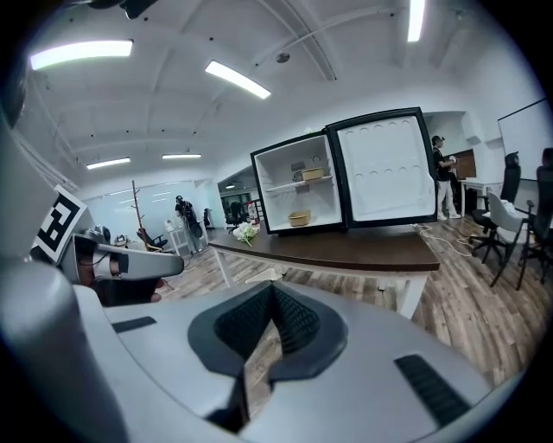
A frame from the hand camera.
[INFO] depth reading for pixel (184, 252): 3.45 meters
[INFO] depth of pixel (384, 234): 0.45 meters
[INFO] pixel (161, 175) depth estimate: 3.55 meters
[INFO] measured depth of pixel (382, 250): 0.36 meters
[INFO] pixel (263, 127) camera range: 3.23 meters
